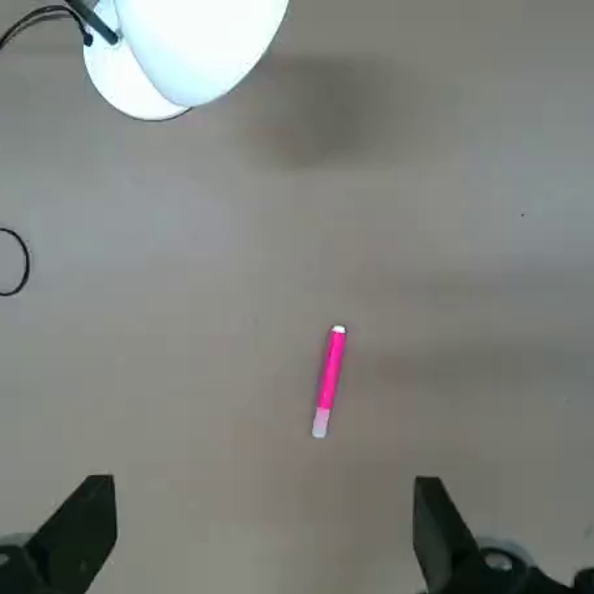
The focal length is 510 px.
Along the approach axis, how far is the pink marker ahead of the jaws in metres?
Around 0.42 metres.
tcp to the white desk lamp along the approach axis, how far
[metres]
Around 0.14 metres.
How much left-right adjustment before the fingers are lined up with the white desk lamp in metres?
Left 0.05 metres.
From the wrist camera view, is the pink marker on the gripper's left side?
Nope.
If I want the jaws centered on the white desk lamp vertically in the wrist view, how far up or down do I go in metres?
Up 0.18 metres.
